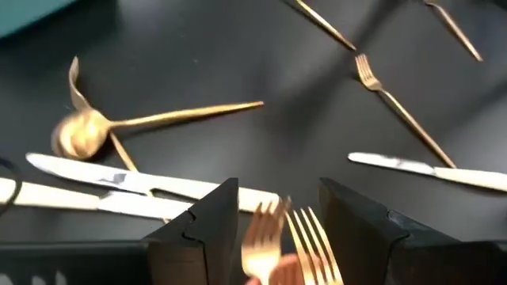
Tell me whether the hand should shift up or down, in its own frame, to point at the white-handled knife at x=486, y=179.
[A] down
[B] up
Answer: A
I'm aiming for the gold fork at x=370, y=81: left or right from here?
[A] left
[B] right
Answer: B
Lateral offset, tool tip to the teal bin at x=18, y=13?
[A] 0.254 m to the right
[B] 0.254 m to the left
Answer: B
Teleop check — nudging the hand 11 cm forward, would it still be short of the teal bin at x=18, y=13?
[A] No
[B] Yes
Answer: B
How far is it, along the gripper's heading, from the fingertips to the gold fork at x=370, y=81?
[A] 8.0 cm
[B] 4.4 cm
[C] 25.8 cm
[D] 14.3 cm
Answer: C
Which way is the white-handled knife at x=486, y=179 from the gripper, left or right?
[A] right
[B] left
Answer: A
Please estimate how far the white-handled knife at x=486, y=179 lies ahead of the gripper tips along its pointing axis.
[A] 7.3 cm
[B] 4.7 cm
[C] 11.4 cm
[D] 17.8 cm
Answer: D
